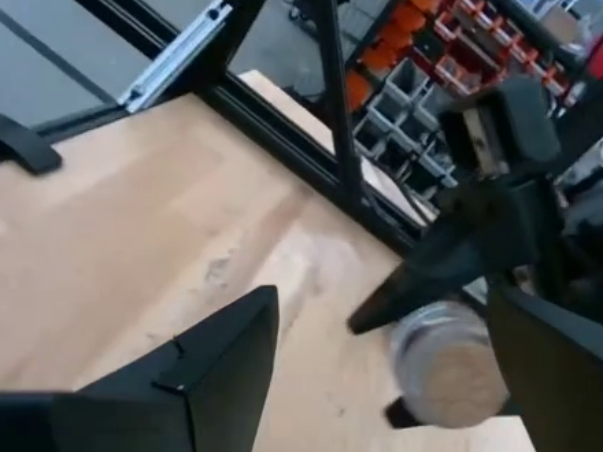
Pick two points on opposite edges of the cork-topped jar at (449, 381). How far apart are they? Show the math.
Real size ~ 4.3 cm
Opposite edges: (424, 307), (465, 426)
Size in the image = sqrt((465 - 424)**2 + (426 - 307)**2) = 126 px
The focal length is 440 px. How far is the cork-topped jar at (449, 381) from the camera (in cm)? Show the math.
Distance from the camera = focal length * real size / size in the image = 440 * 4.3 / 126 = 15.0 cm
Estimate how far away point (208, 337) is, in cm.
7.5
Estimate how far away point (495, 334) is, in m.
0.101
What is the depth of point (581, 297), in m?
0.173
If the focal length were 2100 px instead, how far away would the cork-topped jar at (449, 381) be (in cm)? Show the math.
Distance from the camera = focal length * real size / size in the image = 2100 * 4.3 / 126 = 71.7 cm
